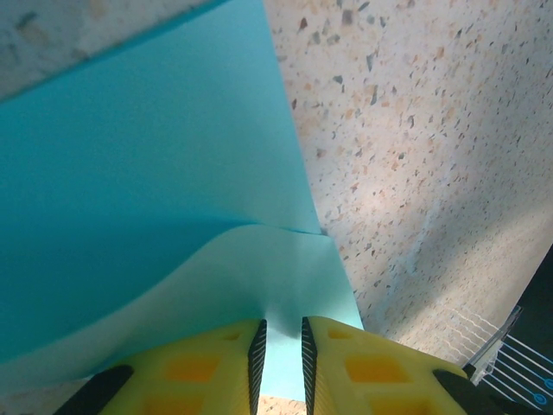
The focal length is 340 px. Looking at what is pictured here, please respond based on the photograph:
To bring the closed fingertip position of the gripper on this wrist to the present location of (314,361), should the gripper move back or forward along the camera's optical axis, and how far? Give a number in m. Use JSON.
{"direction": "back", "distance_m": 0.021}

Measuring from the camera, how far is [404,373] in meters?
0.06

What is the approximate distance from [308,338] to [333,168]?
4.3 cm

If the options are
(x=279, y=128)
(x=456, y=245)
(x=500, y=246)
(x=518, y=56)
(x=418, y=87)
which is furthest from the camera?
(x=500, y=246)

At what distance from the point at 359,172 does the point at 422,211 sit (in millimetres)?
52

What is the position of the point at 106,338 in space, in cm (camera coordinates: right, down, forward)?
(-3.2, 2.5, 6.2)

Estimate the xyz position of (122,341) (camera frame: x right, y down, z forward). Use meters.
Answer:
(-0.030, 0.026, 0.065)

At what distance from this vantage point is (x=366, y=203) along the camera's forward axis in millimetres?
101

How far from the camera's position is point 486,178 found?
16.3cm

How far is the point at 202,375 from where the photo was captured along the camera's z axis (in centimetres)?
6.2

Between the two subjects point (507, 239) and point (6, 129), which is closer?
point (6, 129)

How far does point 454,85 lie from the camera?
104 mm

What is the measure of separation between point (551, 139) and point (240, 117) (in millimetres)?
238

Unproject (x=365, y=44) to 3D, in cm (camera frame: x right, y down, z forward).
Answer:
(1.9, -3.5, 7.2)

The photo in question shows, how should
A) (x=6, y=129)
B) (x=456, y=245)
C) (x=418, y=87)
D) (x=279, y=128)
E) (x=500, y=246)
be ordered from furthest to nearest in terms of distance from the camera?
(x=500, y=246) → (x=456, y=245) → (x=418, y=87) → (x=279, y=128) → (x=6, y=129)

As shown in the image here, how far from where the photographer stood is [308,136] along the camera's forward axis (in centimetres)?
7.4

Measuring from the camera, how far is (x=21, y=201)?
0.04 m

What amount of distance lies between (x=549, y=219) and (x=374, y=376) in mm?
400

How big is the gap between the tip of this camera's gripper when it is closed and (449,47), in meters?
0.09

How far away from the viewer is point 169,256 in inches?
2.49

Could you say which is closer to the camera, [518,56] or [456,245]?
[518,56]

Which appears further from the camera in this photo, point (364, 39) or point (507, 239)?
point (507, 239)

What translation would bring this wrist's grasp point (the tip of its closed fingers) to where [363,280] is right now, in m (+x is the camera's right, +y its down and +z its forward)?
(0.031, -0.007, 0.030)

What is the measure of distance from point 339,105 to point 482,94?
0.08m

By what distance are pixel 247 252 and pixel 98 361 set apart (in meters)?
0.04

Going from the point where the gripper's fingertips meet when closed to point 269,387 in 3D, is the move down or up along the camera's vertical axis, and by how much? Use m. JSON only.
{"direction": "down", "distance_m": 0.025}

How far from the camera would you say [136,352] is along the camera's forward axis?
0.07 meters
